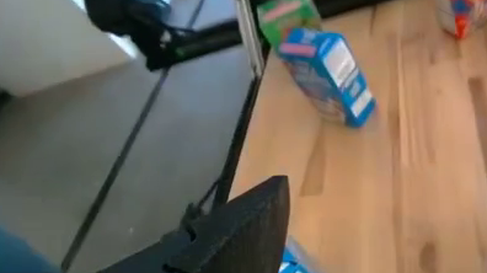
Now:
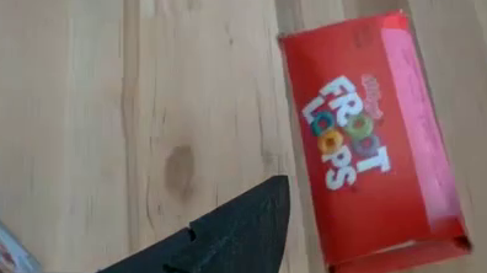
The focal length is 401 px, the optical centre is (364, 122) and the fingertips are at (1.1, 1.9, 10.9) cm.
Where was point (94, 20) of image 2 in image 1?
[376, 170]
